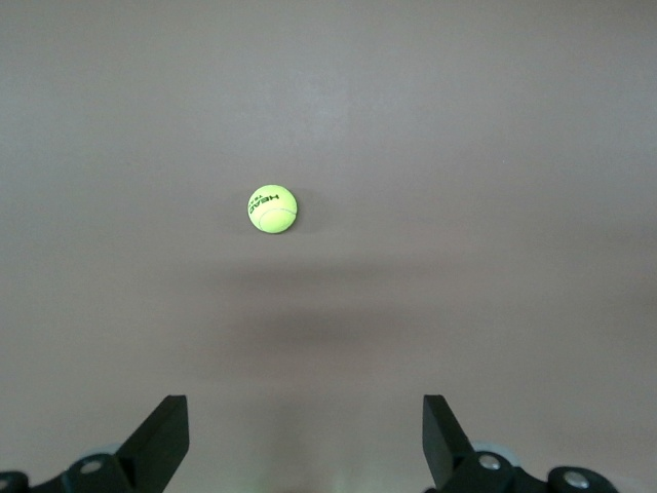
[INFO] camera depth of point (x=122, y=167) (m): 0.57
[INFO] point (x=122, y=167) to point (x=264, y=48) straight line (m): 0.26
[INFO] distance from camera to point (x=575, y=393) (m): 0.64
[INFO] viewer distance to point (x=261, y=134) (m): 0.56
